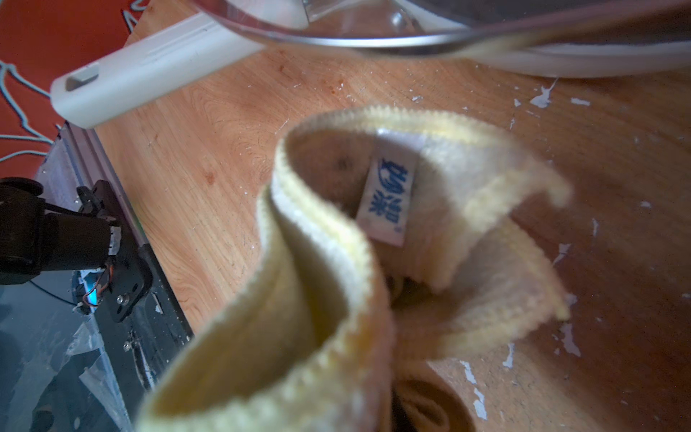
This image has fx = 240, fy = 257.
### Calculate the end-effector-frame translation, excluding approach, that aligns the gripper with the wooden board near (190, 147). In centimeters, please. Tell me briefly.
The move is 19.0cm left and 1.7cm up.

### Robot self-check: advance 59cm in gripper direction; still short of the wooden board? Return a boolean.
false

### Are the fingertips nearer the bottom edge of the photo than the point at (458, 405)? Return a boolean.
False.

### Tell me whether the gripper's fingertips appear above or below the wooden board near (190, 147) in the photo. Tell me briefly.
The gripper's fingertips appear below the wooden board near (190, 147) in the photo.

